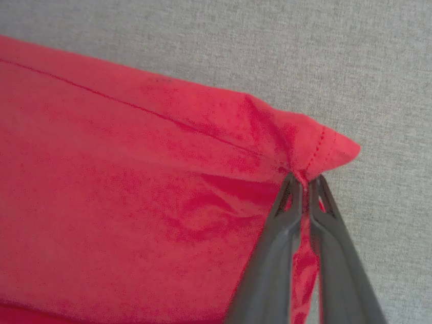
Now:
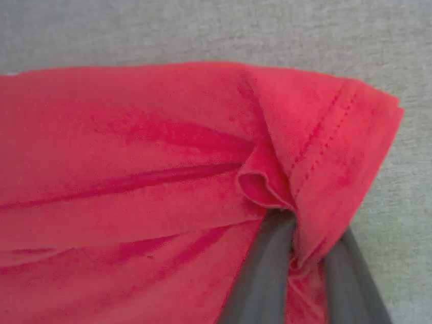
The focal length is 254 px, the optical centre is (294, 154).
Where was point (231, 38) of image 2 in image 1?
[410, 260]
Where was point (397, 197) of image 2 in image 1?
out of view
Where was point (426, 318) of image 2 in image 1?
out of view
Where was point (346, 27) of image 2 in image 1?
out of view
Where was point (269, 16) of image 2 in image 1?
out of view
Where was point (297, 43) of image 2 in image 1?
out of view
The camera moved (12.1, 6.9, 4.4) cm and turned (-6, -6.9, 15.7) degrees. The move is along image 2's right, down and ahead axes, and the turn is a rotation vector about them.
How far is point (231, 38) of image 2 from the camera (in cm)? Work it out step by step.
Same point in image 1: (410, 260)
Lens distortion: small
Without the rotation = (410, 260) rotated by (6, 6.9, -15.7) degrees = (467, 196)
Shift in x = 467 - 231 = 236 px
Pixels from centre = 467 - 294 = 173 px
Depth = (focal length * move right - pixels from centre * move ahead) / shift = (254 * 12.1 - 173 * 4.4) / 236 = (3073.4 - 761.2) / 236 = 2312.2 / 236 = 9.8 cm
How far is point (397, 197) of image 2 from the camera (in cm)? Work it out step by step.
Same point in image 1: out of view, so can't triangulate
Depth by eye ~ 10.5 cm
